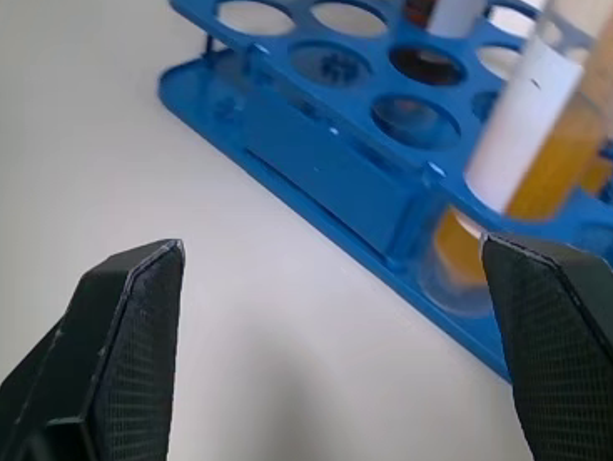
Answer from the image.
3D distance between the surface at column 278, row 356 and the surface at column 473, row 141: 87 mm
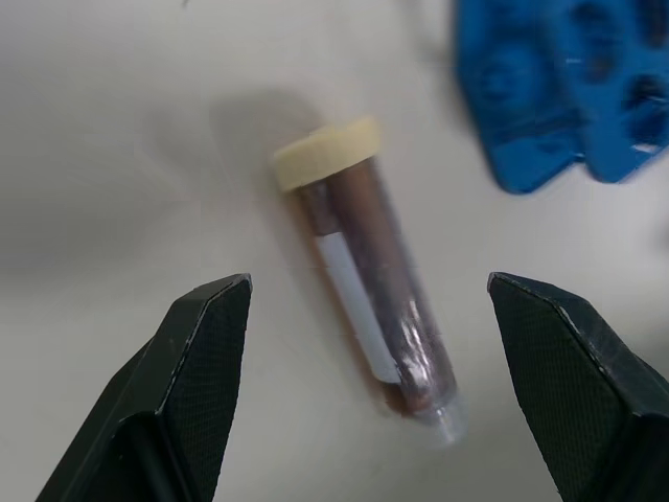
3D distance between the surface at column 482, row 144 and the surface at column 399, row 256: 73 mm
